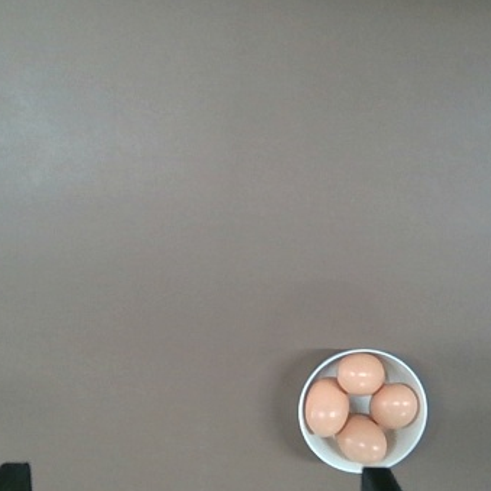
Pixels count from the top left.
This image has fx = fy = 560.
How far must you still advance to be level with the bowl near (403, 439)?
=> 34.9cm
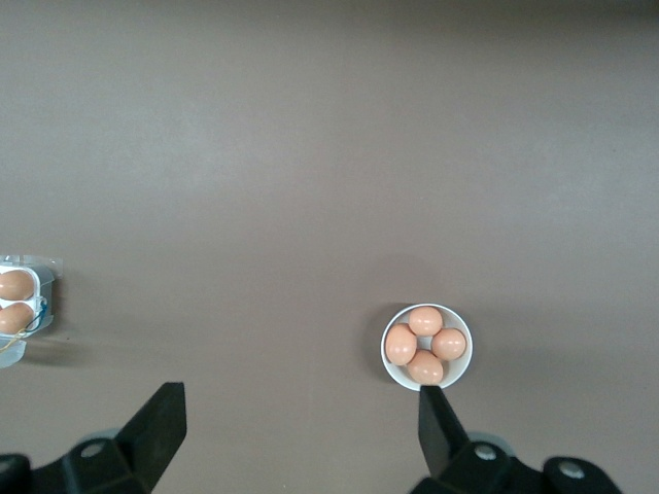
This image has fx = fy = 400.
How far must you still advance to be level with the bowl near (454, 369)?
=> 34.8cm
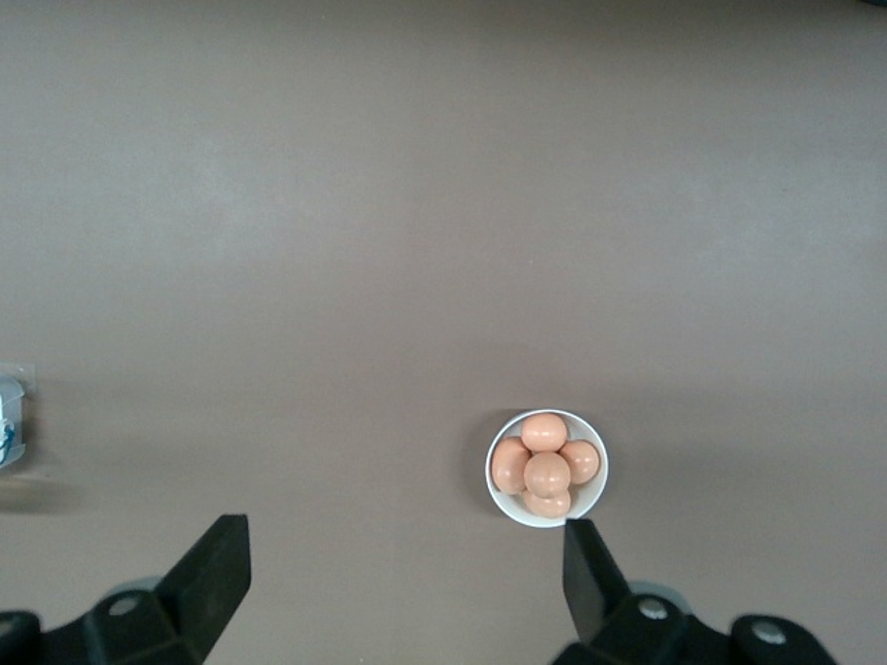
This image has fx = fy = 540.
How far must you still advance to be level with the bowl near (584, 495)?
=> 34.8cm
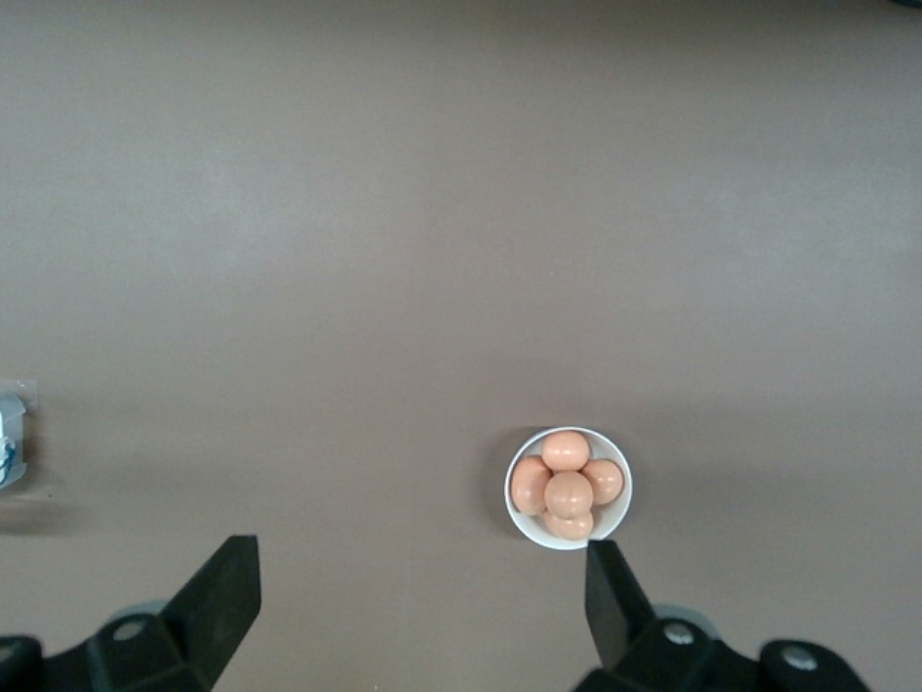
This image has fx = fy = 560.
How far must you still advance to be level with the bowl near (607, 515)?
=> 34.9cm
